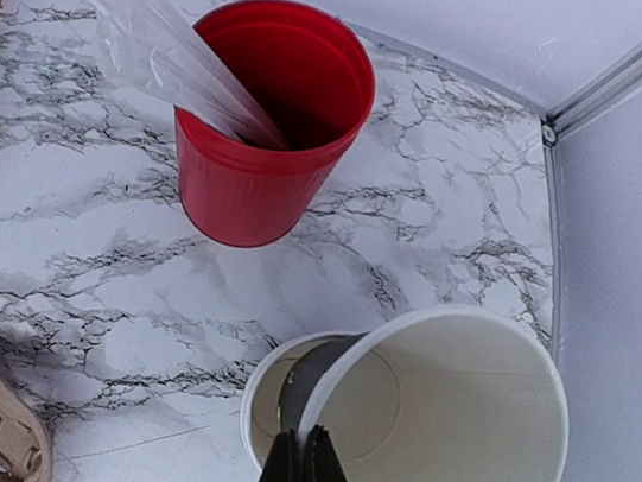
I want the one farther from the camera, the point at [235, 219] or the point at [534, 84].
the point at [534, 84]
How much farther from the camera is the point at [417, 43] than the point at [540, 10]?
3.5 in
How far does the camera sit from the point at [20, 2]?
12.4 in
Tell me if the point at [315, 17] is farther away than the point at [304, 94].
no
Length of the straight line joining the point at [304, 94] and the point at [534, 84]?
15.1 in
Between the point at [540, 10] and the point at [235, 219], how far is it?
15.8 in
